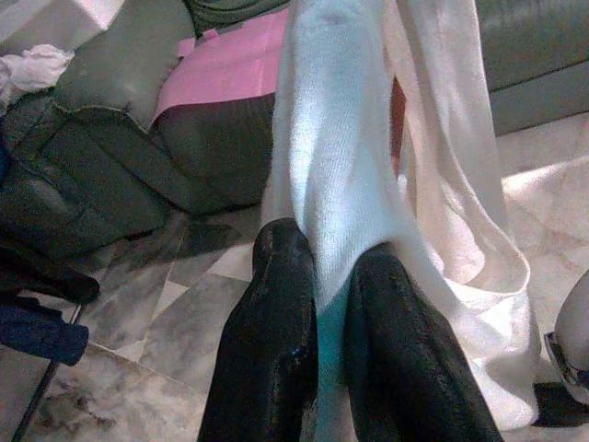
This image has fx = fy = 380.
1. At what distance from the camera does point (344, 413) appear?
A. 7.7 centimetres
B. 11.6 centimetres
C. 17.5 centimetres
A
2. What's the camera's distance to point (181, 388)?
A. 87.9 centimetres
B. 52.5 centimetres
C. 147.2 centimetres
A
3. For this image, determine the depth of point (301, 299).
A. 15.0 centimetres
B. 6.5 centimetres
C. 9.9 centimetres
B
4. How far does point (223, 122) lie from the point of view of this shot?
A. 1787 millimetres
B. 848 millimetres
B
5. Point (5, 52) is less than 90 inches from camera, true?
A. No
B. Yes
B
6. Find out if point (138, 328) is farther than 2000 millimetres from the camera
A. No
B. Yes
A
